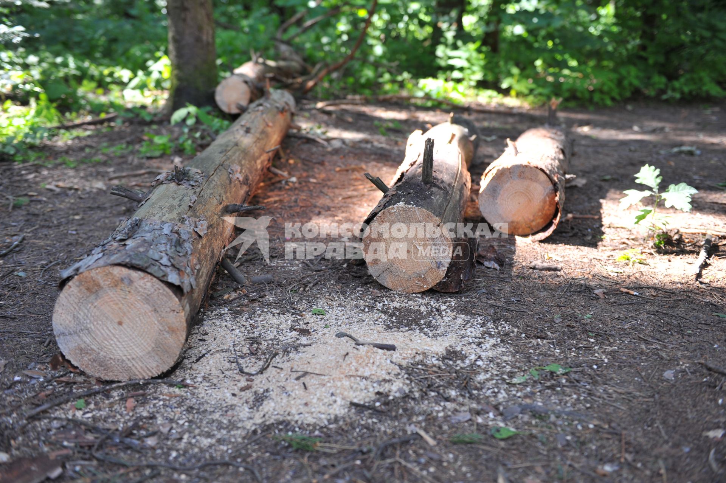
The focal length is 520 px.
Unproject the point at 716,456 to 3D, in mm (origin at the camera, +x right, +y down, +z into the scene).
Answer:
(1456, 886, 2137)

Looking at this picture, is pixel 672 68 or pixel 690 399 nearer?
pixel 690 399

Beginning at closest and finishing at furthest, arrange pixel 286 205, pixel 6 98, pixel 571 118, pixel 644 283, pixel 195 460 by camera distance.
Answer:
pixel 195 460 → pixel 644 283 → pixel 286 205 → pixel 6 98 → pixel 571 118

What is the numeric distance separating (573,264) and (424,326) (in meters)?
1.47

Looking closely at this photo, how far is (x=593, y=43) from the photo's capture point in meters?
8.43

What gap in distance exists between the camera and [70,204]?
4.83 metres

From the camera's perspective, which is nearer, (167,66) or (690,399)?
(690,399)

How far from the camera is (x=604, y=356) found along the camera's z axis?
2846 millimetres

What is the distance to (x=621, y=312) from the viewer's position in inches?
129

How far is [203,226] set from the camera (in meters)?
3.19

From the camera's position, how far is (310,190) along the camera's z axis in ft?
17.3

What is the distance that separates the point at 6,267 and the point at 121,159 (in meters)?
2.28

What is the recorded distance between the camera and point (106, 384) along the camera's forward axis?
2646 mm

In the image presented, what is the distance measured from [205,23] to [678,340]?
19.6ft

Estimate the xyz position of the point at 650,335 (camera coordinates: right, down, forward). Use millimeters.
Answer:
(1671, 544, 3014)

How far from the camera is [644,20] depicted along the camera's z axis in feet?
30.6

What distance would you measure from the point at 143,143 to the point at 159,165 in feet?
2.23

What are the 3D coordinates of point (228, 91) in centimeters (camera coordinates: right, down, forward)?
(-168, -186, 646)

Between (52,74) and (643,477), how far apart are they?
787 centimetres

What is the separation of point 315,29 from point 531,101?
157 inches

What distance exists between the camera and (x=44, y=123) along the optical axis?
6238 millimetres

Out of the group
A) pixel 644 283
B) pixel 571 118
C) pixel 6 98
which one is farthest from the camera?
pixel 571 118
